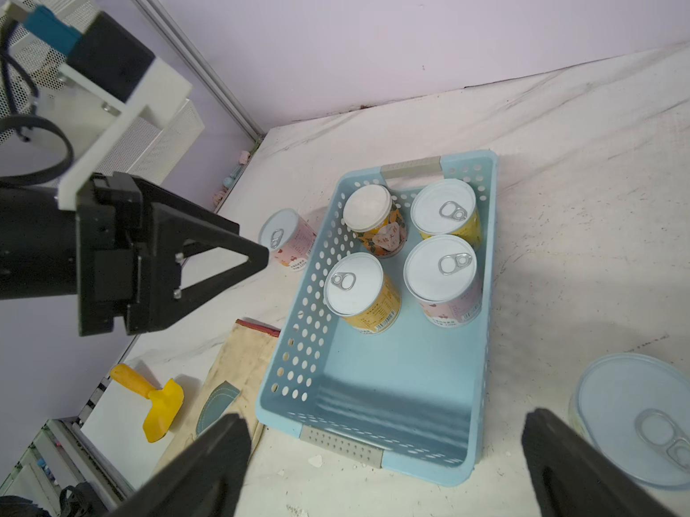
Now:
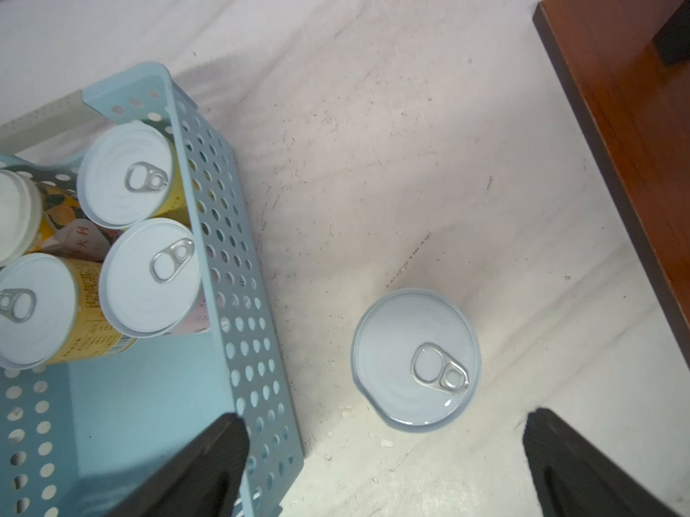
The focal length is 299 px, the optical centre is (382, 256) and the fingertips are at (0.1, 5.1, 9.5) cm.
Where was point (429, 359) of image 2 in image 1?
[659, 425]
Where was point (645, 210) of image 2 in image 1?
out of view
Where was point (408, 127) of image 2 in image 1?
[667, 240]
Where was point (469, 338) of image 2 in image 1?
out of view
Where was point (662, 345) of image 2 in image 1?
out of view
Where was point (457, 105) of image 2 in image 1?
out of view
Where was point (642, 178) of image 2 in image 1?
out of view
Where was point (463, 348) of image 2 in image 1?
out of view
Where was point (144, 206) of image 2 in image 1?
[447, 226]
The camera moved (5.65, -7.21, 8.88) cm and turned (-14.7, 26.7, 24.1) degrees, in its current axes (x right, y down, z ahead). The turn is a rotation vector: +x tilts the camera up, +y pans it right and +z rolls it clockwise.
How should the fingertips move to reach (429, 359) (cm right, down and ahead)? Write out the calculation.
In image 1: (659, 425)
Lens distortion: small
Corrected for the turn = (659, 425) rotated by (14.7, -26.7, -24.1) degrees = (479, 244)
Disparity in y = 244 − 359 = -115 px
Pixels from centre = 244 − 256 = -12 px
Depth = (focal length × move down − pixels from centre × move ahead) ÷ disparity = (299 × (-7.21) − (-12) × 8.88) ÷ (-115) = (-2155.79 − (-106.56)) ÷ (-115) = -2049.23 ÷ (-115) = 17.8 cm
Right of the camera ≈ 2.8 cm
Down from the camera ≈ 5.7 cm
From the fingertips = (right, down, depth) − fingertips = (2.8, 5.7, 17.8) − (0.1, 5.1, 9.5) = (2.7, 0.6, 8.3) cm
If I closed now, would that point be between the fingertips? no
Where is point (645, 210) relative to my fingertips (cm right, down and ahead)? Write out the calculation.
In image 1: out of view, so can't triangulate
Depth ≈ 21.2 cm
Right of the camera ≈ 18.7 cm
Down from the camera ≈ -3.0 cm
From the fingertips = (right, down, depth) − fingertips = (18.7, -3.0, 21.2) − (0.1, 5.1, 9.5) = (18.6, -8.1, 11.7) cm
If I closed now, would that point be between the fingertips? no
